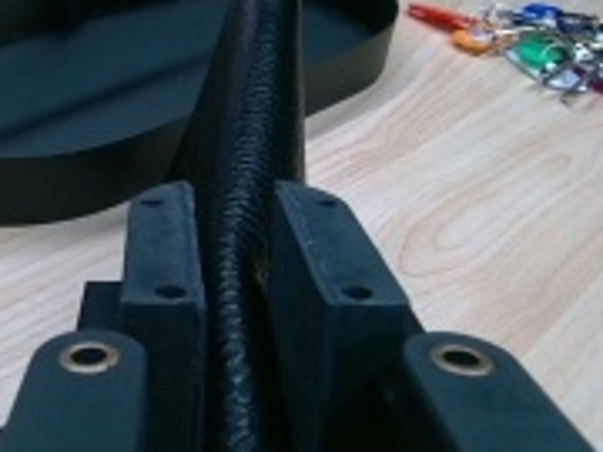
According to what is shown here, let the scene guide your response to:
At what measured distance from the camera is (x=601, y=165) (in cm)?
35.0

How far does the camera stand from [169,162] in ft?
0.923

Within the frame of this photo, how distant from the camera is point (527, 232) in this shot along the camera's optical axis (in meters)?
0.301

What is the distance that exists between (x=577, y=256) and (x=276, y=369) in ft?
0.725

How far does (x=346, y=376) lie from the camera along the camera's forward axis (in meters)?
0.080

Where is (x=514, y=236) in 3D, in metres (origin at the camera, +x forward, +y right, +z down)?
(0.297, 0.079, 0.004)

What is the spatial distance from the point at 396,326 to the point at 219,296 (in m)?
0.041

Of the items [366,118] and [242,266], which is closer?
[242,266]

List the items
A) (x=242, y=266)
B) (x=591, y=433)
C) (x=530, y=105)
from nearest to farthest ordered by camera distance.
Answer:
(x=242, y=266)
(x=591, y=433)
(x=530, y=105)

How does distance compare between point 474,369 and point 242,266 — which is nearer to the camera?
point 474,369

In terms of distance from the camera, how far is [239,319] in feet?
0.348

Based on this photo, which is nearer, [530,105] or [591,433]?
[591,433]

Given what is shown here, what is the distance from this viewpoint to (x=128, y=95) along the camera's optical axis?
1.102ft

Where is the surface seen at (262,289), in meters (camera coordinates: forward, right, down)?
(0.118, -0.007, 0.010)

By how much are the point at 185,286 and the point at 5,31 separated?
329 mm

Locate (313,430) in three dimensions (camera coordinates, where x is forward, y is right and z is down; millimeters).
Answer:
(83, 1, 23)

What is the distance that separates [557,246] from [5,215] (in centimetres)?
20.7

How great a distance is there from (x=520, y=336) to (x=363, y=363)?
0.614 feet

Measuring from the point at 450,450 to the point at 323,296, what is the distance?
0.021 m

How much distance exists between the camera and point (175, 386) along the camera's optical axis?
7.8cm

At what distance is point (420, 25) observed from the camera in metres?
0.454

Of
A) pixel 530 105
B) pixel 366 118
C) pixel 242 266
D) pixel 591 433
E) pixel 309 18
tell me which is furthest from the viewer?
pixel 309 18

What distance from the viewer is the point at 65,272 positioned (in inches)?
9.45
